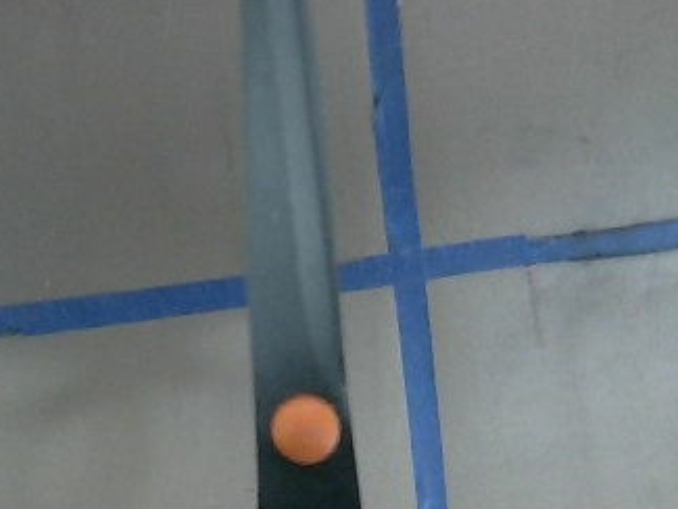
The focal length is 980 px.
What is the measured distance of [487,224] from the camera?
30.5 centimetres

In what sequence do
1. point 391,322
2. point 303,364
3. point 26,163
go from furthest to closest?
point 391,322
point 26,163
point 303,364

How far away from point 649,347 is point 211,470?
0.470 feet

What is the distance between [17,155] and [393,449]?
0.480ft

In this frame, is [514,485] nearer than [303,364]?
No

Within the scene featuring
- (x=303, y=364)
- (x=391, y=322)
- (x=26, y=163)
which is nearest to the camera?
(x=303, y=364)

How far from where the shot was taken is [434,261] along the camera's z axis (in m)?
0.30

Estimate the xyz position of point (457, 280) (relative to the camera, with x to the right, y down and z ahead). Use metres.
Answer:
(0.036, 0.008, 0.305)

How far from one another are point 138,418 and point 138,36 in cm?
11.4

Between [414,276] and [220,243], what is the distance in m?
0.06

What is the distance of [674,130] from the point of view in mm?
309

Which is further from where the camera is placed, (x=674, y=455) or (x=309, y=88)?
(x=674, y=455)

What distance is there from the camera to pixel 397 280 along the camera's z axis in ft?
0.99

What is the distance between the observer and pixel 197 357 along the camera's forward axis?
0.30 meters

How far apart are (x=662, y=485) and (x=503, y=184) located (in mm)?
113

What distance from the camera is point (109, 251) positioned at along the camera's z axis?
28.9 cm

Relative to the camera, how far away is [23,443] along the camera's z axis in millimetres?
292

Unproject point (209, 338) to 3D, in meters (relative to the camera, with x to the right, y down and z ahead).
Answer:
(-0.040, 0.026, 0.297)

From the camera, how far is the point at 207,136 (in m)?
0.29

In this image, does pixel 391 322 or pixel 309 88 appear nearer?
pixel 309 88

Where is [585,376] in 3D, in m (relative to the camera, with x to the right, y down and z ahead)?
(0.077, 0.039, 0.315)

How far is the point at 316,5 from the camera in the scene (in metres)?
0.29

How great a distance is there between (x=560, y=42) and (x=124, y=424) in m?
0.17
